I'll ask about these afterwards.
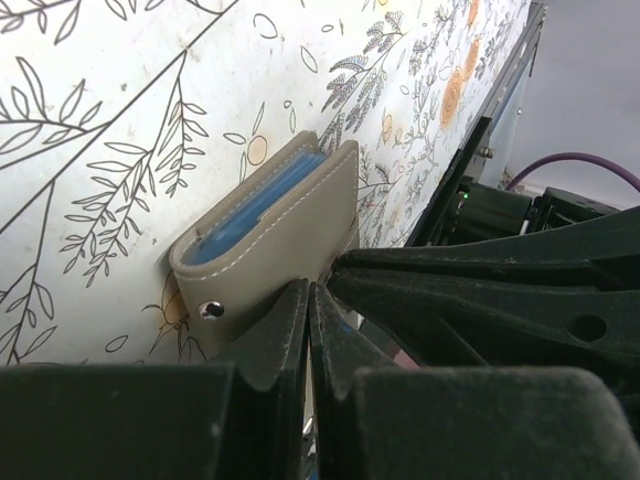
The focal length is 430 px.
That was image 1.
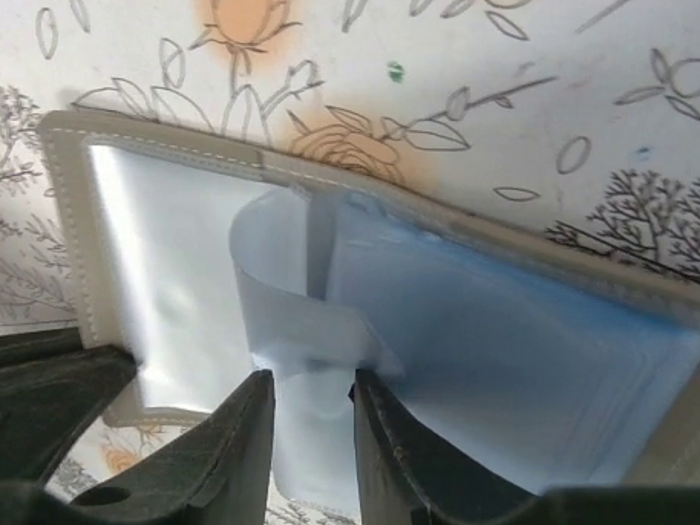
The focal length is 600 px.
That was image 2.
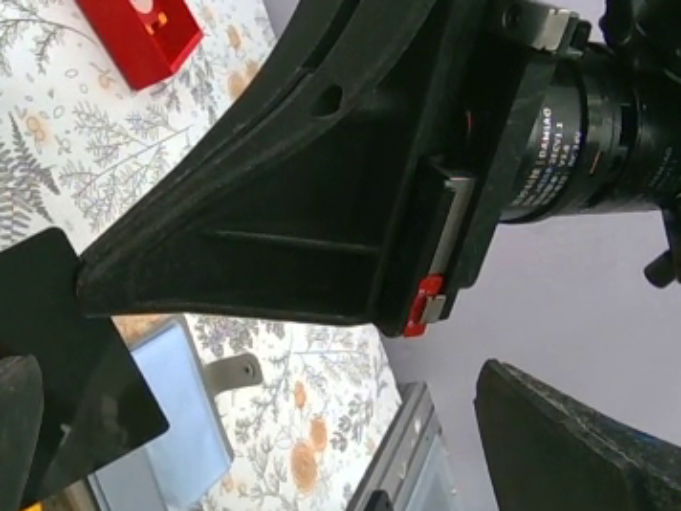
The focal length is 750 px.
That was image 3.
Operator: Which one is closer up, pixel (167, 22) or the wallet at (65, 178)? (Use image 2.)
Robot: pixel (167, 22)
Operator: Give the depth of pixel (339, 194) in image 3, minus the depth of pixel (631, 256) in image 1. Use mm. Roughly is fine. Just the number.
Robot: 70
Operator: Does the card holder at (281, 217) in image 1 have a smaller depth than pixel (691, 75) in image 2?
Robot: No
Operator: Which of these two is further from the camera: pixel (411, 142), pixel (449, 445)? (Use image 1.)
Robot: pixel (411, 142)
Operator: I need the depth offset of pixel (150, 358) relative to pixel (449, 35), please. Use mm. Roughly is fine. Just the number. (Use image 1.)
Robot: -133
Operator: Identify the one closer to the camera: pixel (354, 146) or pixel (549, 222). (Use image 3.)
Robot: pixel (354, 146)
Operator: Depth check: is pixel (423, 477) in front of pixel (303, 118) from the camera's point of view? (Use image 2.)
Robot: Yes
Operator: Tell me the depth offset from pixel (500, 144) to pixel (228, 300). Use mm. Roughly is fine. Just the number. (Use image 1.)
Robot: -425
